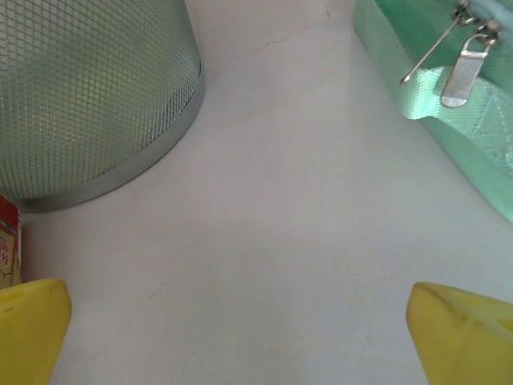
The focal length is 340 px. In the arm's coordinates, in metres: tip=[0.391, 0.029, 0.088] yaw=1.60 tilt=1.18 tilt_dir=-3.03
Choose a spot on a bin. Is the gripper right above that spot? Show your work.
Bin: pixel (69, 78)
Spot straight below the gripper: (269, 359)
Error right in the image ≈ -0.084 m
Error up in the image ≈ 0.109 m
Image right, in the arm's axes = (cos(yaw), sin(yaw)) = (cos(1.60), sin(1.60)) = (-0.029, 1.000)
Image up, in the arm's axes = (-sin(yaw), cos(yaw)) = (-1.000, -0.029)
Move = error right × image right + error up × image up = -0.084 × (-0.029, 1.000) + 0.109 × (-1.000, -0.029) = (-0.107, -0.087) m
New position = tip + move = (0.391, 0.029) + (-0.107, -0.087) = (0.284, -0.058) m
Distance to move = √((-0.107)² + (-0.087)²) = 0.138 m
Lined up (within 0.02 m)? 0.138 ≥ 0.02, so no
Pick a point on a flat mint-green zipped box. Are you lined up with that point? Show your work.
Flat mint-green zipped box: pixel (447, 71)
Spot straight below the gripper: (269, 359)
Error right in the image ≈ 0.093 m
Error up in the image ≈ 0.102 m
Image right, in the arm's axes = (cos(yaw), sin(yaw)) = (cos(1.60), sin(1.60)) = (-0.029, 1.000)
Image up, in the arm's axes = (-sin(yaw), cos(yaw)) = (-1.000, -0.029)
Move = error right × image right + error up × image up = 0.093 × (-0.029, 1.000) + 0.102 × (-1.000, -0.029) = (-0.105, 0.090) m
New position = tip + move = (0.391, 0.029) + (-0.105, 0.090) = (0.286, 0.119) m
Distance to move = √((-0.105)² + 0.090²) = 0.138 m
Lined up (within 0.02 m)? 0.138 ≥ 0.02, so no
